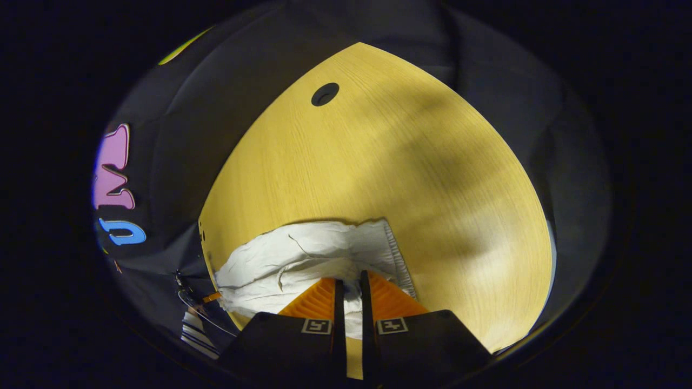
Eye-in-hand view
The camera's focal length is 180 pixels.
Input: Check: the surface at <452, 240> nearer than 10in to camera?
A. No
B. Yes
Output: B
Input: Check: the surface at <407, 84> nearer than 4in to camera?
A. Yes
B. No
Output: B
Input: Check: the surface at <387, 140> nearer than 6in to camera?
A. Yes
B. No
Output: B
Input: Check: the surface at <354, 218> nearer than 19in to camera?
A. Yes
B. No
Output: A
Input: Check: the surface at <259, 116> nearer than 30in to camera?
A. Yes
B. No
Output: A
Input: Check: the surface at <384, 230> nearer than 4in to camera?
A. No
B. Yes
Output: A
